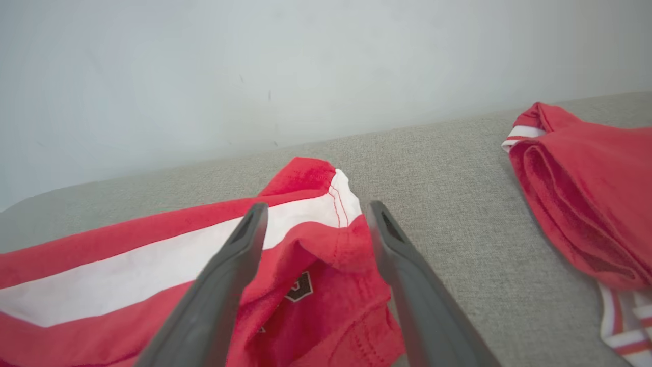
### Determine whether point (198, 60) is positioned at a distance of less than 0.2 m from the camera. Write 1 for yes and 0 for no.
0

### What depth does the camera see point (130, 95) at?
0.431 m.

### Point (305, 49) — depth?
0.360 m.

